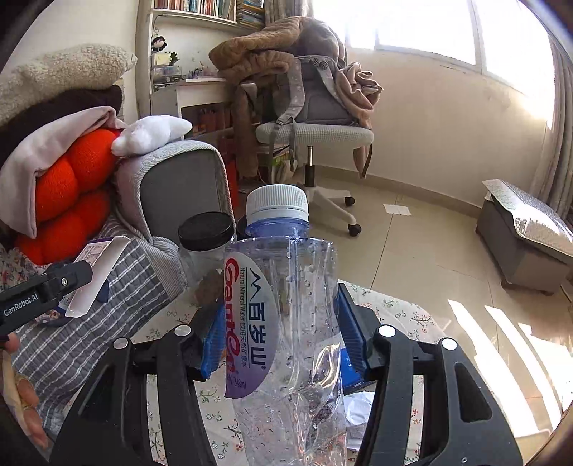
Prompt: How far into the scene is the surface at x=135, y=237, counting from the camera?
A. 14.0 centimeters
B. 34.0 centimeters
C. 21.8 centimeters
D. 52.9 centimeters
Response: B.

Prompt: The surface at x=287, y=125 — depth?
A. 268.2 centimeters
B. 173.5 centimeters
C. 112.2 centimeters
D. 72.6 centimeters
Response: D.

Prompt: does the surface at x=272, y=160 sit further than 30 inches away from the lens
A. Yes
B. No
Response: A.

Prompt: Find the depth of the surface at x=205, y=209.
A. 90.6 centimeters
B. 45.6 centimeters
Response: B.

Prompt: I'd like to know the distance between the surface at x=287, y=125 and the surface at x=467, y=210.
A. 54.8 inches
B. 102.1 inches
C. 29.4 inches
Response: A.

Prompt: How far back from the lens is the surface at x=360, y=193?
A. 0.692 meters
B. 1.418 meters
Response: B.

